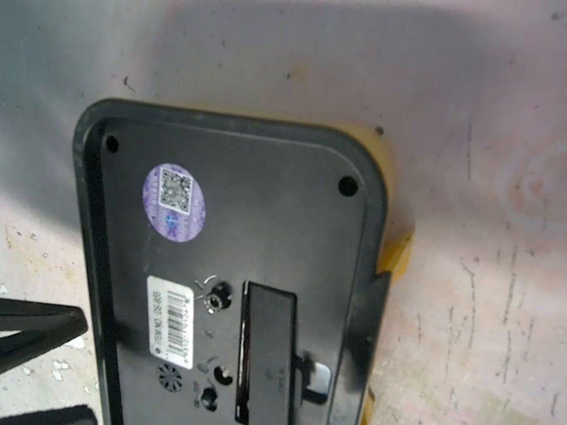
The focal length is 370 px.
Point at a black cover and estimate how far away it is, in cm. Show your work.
Pixel: (265, 359)
Endpoints: (248, 369), (292, 369)
Apparent size = 292 - 248 = 44 px
Real size ~ 1.6 cm
Depth = focal length * real size / apparent size = 370 * 1.6 / 44 = 13.5 cm
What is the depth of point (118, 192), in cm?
12.6
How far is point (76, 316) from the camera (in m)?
0.156
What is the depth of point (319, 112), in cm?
12.9
